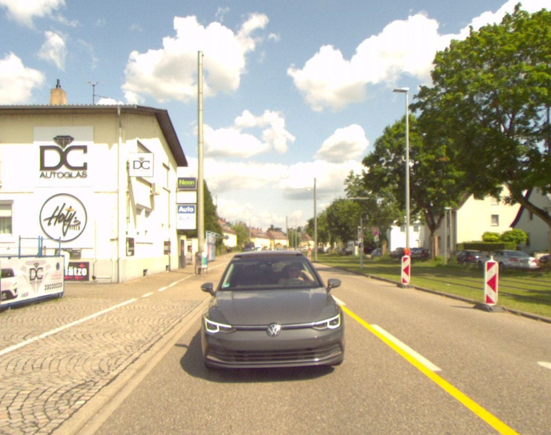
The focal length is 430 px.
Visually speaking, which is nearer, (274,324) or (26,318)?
(274,324)

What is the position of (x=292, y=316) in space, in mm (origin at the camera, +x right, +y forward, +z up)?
(199, 5071, -1182)

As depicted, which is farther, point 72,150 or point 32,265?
point 72,150

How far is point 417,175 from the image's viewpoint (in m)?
39.4

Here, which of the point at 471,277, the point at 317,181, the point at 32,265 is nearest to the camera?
the point at 32,265

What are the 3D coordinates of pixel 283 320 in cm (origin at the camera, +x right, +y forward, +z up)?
(9, 493, -120)

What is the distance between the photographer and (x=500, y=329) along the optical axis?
334 inches

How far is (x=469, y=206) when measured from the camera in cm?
6075

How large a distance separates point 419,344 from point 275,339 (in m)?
3.40

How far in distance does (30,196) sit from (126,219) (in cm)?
406

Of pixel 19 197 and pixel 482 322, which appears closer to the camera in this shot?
pixel 482 322

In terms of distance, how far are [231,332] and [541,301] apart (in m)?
12.0

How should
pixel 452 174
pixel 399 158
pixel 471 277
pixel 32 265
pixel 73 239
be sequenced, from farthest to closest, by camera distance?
pixel 399 158 → pixel 452 174 → pixel 471 277 → pixel 73 239 → pixel 32 265

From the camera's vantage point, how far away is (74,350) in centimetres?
669

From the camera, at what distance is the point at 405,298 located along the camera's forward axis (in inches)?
534

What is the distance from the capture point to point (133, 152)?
18953 millimetres

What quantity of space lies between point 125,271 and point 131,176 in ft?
12.9

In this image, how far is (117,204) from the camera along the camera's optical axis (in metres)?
17.8

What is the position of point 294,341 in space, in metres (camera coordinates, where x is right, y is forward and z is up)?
(0.20, 4.69, -1.38)

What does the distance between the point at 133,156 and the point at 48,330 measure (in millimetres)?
11100

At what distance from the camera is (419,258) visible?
4410 cm

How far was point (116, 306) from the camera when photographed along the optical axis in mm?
11502

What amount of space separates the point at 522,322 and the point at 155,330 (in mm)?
7866
